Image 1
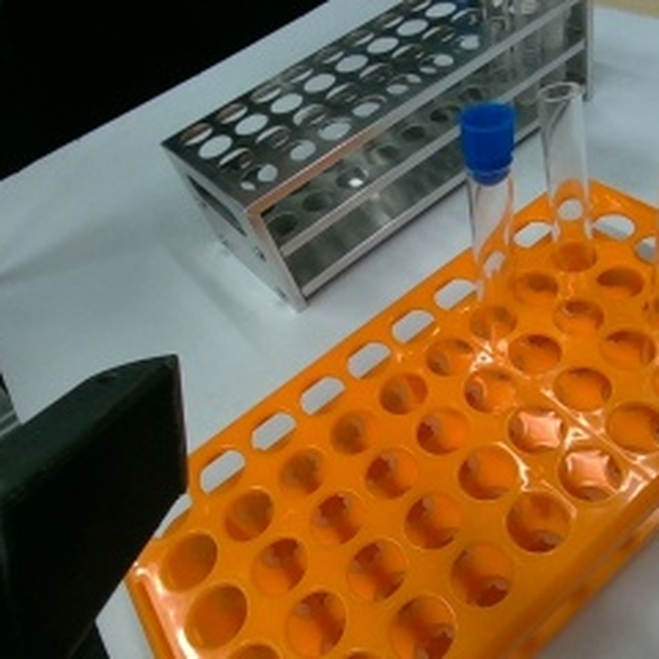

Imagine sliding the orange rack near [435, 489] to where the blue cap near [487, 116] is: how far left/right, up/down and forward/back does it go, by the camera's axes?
right by 0.015 m, up by 0.113 m and back by 0.016 m
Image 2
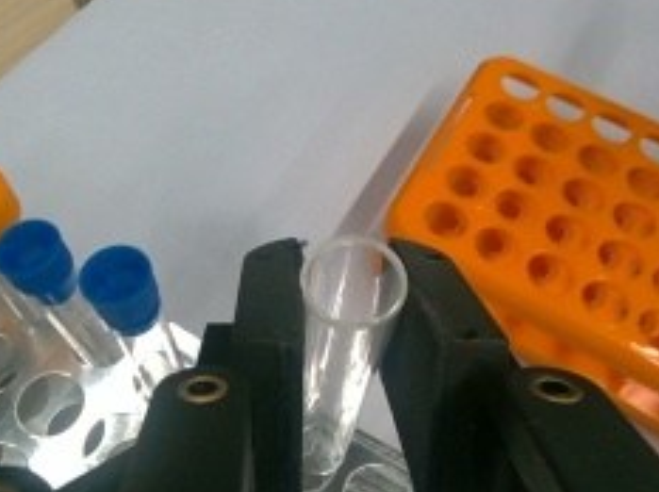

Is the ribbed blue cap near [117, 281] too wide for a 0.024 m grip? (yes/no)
no
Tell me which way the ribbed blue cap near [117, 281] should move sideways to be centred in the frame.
right
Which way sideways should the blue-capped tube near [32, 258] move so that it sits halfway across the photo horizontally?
right
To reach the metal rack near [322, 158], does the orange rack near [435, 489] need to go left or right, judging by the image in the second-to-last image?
left
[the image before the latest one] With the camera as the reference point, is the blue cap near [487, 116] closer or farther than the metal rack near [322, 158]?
closer
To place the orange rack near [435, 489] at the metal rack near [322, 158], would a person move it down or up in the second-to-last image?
up
